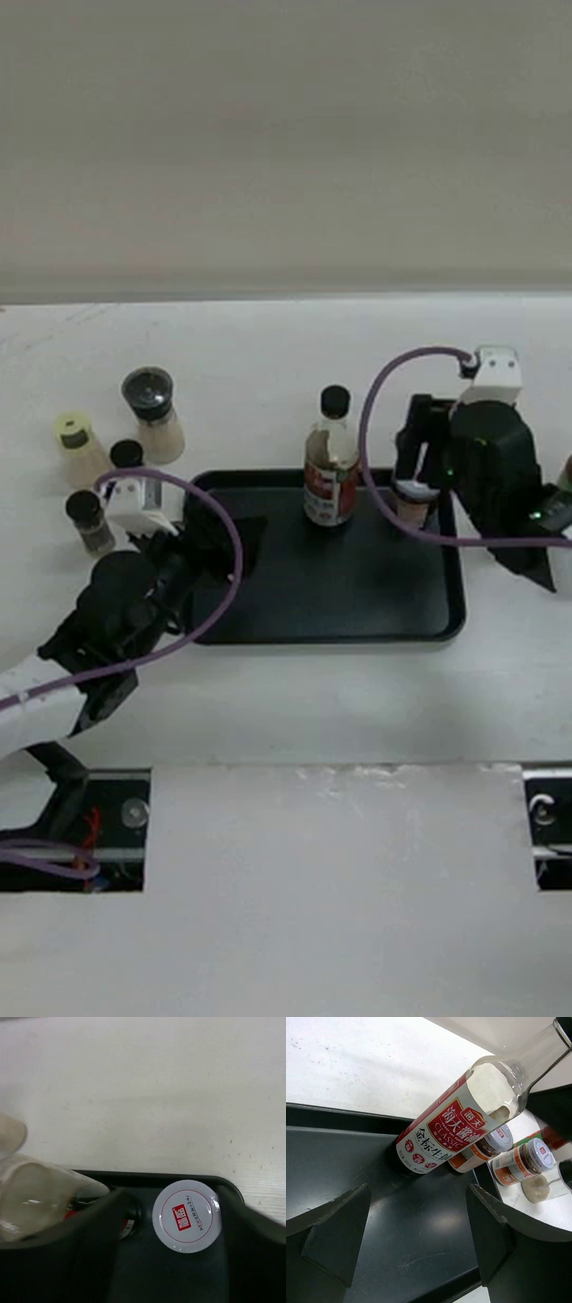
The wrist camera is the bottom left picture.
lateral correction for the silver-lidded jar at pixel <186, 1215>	right
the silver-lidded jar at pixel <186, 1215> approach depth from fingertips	1.2 cm
